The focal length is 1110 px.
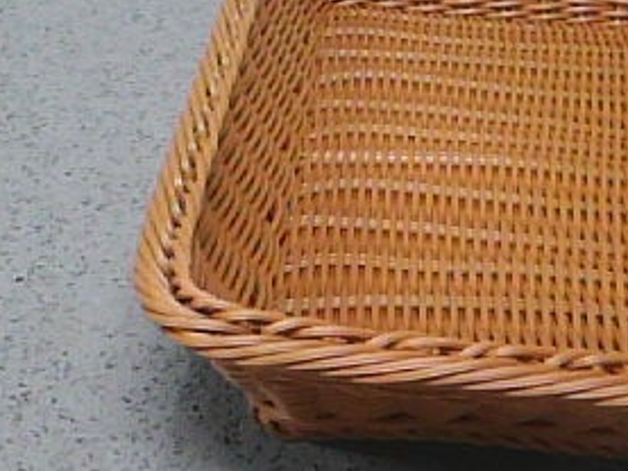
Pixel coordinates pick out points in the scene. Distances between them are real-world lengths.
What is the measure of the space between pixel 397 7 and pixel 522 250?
0.19 m

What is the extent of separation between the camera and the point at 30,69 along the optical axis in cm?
50.9

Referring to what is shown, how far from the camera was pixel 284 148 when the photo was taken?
43.2cm

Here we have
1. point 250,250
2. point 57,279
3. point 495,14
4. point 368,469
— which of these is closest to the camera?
point 368,469

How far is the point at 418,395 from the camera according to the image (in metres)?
0.29

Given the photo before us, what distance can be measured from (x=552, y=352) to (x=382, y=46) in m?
0.27

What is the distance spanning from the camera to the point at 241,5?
0.43m

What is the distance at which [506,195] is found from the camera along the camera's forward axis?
43.2 cm

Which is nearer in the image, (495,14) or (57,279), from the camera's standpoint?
(57,279)

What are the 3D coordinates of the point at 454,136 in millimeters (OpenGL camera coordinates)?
(59, 41, -462)

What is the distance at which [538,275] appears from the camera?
39.6 cm

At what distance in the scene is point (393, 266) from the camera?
0.40 metres

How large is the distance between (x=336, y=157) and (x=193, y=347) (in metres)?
0.18

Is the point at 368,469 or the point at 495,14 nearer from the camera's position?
the point at 368,469

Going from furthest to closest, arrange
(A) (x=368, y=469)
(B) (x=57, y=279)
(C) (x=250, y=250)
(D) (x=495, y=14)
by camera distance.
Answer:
(D) (x=495, y=14)
(B) (x=57, y=279)
(C) (x=250, y=250)
(A) (x=368, y=469)

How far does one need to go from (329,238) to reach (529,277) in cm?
7.3

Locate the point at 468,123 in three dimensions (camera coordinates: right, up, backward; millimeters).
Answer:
(66, 48, -472)

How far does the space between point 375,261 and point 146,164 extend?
0.11 meters

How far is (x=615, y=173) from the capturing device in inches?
17.62

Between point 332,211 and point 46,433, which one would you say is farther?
point 332,211

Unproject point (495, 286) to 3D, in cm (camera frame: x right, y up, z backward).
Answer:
(6.4, -1.8, -39.0)

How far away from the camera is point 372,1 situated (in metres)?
0.55

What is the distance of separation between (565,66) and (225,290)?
0.25 m
